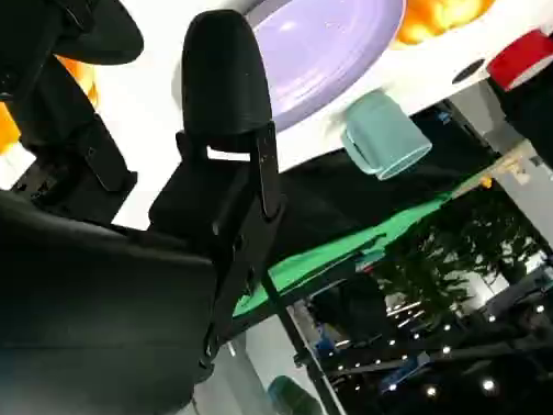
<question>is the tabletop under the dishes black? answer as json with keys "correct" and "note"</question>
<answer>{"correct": false, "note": "the tabletop is white, not black"}</answer>
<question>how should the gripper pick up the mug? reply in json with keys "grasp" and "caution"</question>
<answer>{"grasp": "close the fingers gently around the handle or across the mug's sides", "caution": "it's near the table edge, so don't push it off"}</answer>
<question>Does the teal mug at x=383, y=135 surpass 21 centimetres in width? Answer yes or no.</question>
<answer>no</answer>
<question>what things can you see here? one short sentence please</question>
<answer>there's a plate, a mug, a red object, some shiny orange things, green fabric and a leafy plant beyond the white table, plus the black gripper.</answer>
